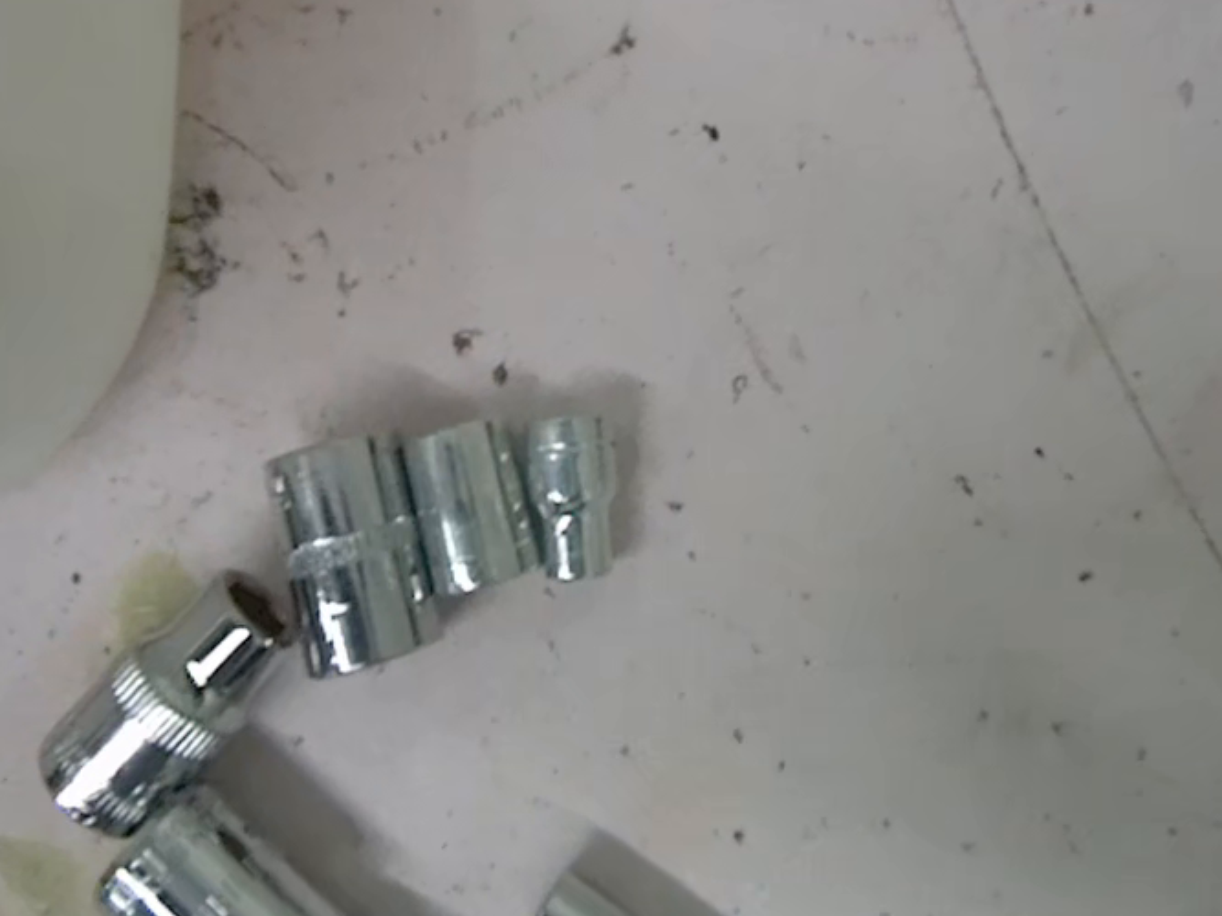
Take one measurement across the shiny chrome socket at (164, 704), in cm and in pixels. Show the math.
Physical size ≈ 1.5 cm
Opposite edges: (119, 659), (213, 754)
Size in pixels = √((213 − 119)² + (754 − 659)²) = 134 px
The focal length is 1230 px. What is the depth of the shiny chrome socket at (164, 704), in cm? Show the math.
Distance = focal length × physical size ÷ size in pixels = 1230 × 1.5 ÷ 134 = 13.8 cm
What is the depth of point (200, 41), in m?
0.17
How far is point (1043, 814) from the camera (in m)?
0.16
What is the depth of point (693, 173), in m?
0.16
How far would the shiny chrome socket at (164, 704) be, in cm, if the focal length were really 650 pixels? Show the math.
Distance = focal length × physical size ÷ size in pixels = 650 × 1.5 ÷ 134 = 7.3 cm
